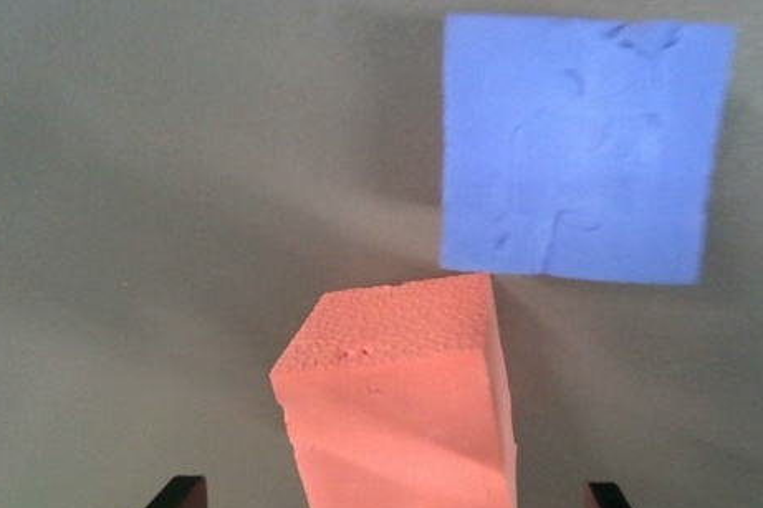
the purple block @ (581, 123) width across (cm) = 6
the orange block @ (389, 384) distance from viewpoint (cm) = 17
